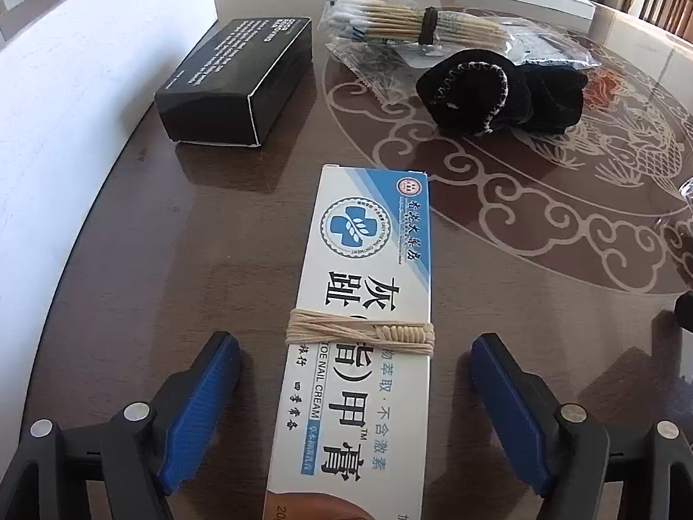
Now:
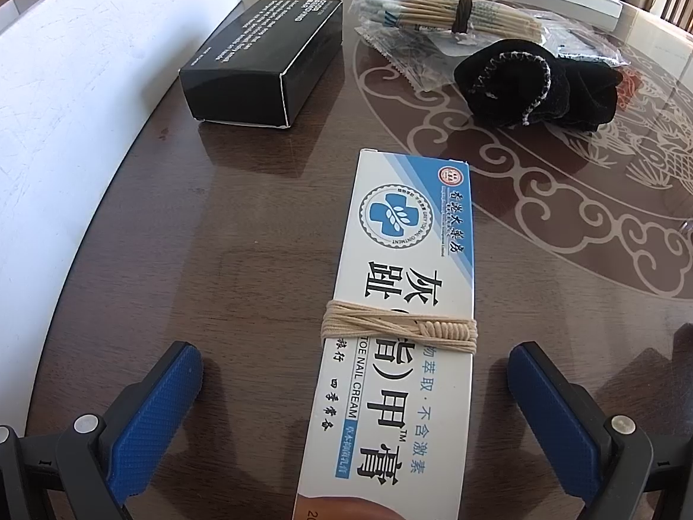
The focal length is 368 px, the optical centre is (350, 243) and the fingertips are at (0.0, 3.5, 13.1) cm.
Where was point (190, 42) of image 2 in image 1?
[165, 65]
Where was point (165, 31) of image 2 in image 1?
[140, 56]
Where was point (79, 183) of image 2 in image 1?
[62, 206]
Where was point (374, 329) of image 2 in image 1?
[333, 334]
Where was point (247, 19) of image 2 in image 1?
[219, 40]
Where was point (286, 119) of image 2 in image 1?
[256, 138]
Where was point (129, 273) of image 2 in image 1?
[112, 290]
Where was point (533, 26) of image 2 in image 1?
[497, 34]
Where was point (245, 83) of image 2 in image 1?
[215, 105]
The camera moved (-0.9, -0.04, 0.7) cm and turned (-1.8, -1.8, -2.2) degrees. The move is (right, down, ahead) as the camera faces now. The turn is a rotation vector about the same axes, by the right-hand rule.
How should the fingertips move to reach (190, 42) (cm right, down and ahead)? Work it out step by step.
In image 1: (165, 65)
Lens distortion: too large to triangulate
Depth by eye ~ 22.2 cm
Right of the camera ~ -11.8 cm
Down from the camera ~ -14.8 cm
From the fingertips = (right, down, depth) - fingertips = (-11.8, -14.8, 22.2) - (0.0, 3.5, 13.1) = (-11.8, -18.3, 9.1) cm
Between the fingers? no
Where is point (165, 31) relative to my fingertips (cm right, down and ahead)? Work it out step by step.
In image 1: (140, 56)
Lens distortion: too large to triangulate
Depth by eye ~ 18.7 cm
Right of the camera ~ -12.0 cm
Down from the camera ~ -13.7 cm
From the fingertips = (right, down, depth) - fingertips = (-12.0, -13.7, 18.7) - (0.0, 3.5, 13.1) = (-12.0, -17.2, 5.6) cm
Between the fingers? no
